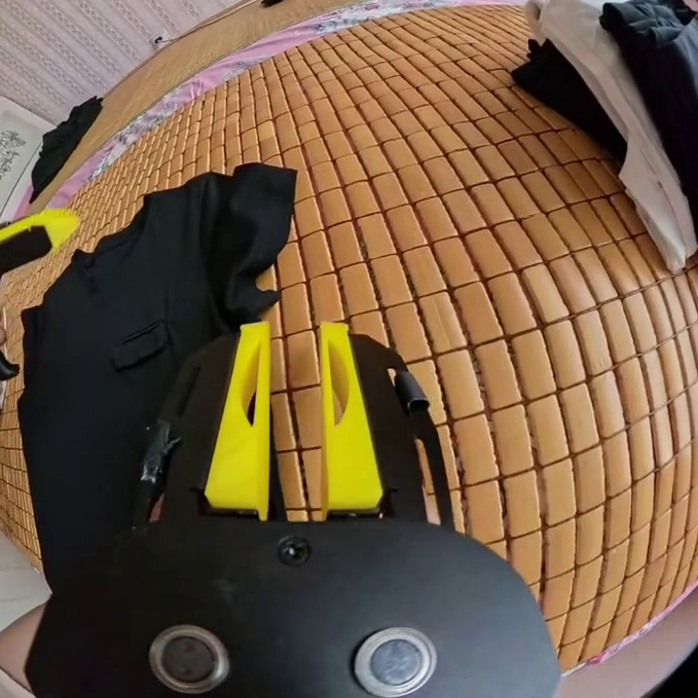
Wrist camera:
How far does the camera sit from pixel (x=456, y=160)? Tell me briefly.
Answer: Pixel (x=456, y=160) has a depth from the camera of 0.277 m.
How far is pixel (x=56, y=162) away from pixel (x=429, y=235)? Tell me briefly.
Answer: The real-world distance between pixel (x=56, y=162) and pixel (x=429, y=235) is approximately 1.885 m.
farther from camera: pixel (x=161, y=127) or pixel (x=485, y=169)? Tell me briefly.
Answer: Between pixel (x=161, y=127) and pixel (x=485, y=169), the greater distance from the camera belongs to pixel (x=161, y=127).
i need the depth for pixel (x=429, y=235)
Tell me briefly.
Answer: In this image, the depth of pixel (x=429, y=235) is roughly 0.267 m.
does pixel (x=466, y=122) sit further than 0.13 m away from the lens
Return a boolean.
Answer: true
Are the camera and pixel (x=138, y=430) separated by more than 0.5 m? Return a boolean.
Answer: false
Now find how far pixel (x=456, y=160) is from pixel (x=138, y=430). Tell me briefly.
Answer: The 3D distance between pixel (x=138, y=430) and pixel (x=456, y=160) comes to 0.494 m.
